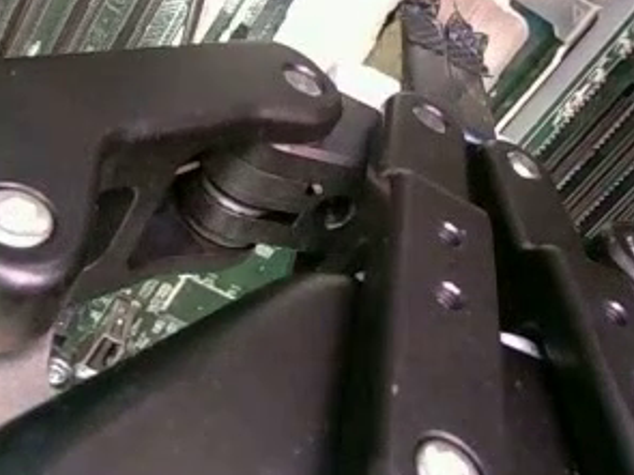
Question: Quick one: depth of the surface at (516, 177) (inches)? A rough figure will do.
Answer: 5 inches

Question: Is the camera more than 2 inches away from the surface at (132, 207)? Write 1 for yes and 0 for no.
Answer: 1

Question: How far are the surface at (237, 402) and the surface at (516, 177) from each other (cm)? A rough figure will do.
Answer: 7 centimeters

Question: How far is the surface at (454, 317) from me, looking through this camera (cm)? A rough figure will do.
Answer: 8 centimeters

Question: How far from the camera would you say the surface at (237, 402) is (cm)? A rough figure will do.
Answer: 7 centimeters

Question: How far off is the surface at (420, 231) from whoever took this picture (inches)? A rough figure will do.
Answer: 4 inches

